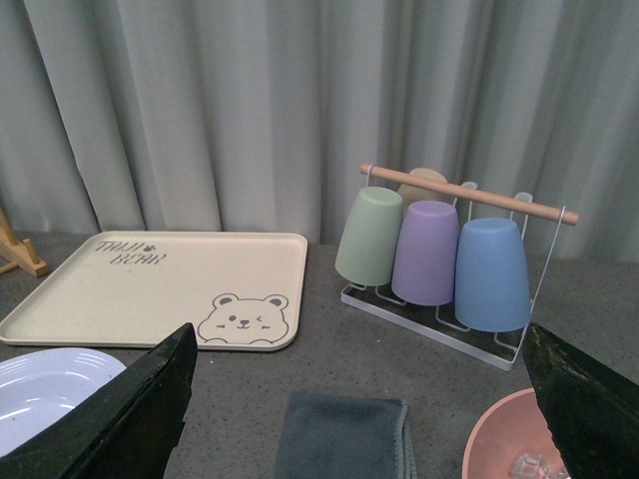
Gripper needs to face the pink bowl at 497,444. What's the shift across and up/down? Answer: Right: 126 mm and down: 210 mm
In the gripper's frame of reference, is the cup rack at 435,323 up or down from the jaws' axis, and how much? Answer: Down: 261 mm
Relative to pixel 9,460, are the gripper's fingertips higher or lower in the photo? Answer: Higher
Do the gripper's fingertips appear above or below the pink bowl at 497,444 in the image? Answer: Above
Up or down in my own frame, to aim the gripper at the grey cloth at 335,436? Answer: Down
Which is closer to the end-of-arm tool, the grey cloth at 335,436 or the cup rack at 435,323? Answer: The grey cloth
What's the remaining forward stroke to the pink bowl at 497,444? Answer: 106 mm
